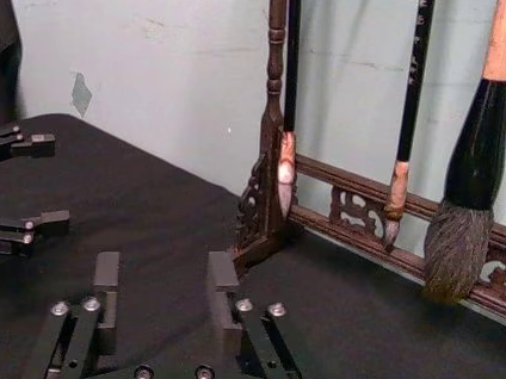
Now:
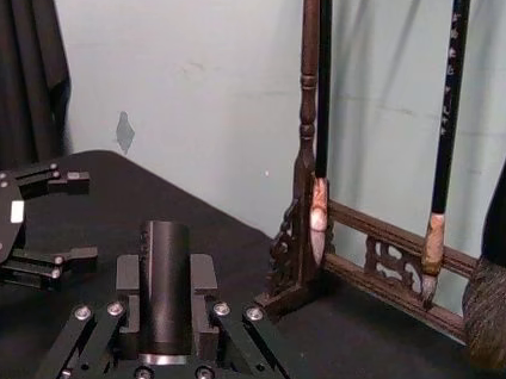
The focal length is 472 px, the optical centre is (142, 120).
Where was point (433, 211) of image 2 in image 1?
[399, 159]
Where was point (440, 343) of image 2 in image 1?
[396, 283]
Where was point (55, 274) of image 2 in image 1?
[27, 240]
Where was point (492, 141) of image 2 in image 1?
[450, 90]
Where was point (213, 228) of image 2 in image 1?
[176, 186]
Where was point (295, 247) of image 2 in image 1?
[262, 200]
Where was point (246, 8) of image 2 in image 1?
out of view
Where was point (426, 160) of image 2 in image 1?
[387, 111]
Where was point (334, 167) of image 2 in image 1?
[299, 121]
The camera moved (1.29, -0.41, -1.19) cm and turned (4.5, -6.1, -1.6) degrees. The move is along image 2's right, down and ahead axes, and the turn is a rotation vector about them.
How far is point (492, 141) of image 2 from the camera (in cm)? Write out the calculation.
In image 1: (450, 90)
Lens distortion: small
Corrected for the turn = (450, 90) rotated by (-4.5, 6.1, 1.6) degrees = (527, 136)
Disparity in x = 527 - 492 = 35 px
Pixels from centre = 527 - 142 = 385 px
Depth = (focal length * move right - pixels from centre * move ahead) / disparity = (472 * 1.29 - 385 * (-1.19)) / 35 = (608.88 - (-458.15)) / 35 = 1067.03 / 35 = 30.5 cm
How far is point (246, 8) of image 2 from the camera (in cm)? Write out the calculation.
In image 1: out of view, so can't triangulate
Depth by eye: about 49.7 cm
